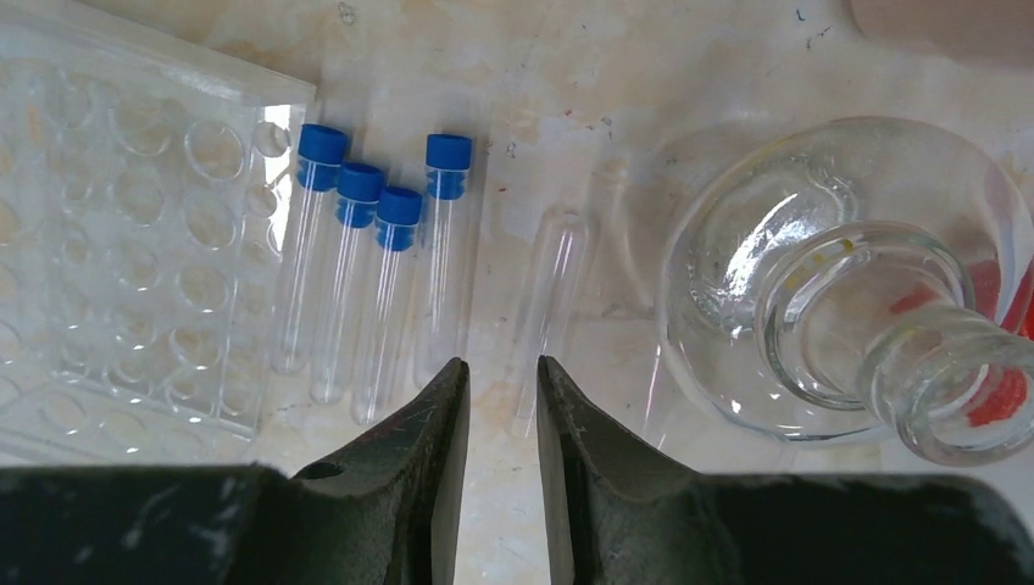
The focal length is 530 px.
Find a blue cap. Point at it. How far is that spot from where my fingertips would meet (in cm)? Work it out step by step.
Where the fingertips would meet: pixel (503, 369), depth ~ 14.9 cm
Blue cap: pixel (450, 149), depth ~ 14.7 cm
Ahead = object depth - fingertip depth = 14.7 - 14.9 = -0.2 cm
Right of the fingertips ~ -1.5 cm
Down from the fingertips ~ -6.1 cm
Total distance = sqrt(ahead**2 + right**2 + down**2) = sqrt((-0.2)**2 + (-1.5)**2 + (-6.1)**2) = 6.3 cm
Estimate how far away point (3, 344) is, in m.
0.192
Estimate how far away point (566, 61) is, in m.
0.145
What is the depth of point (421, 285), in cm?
17.0
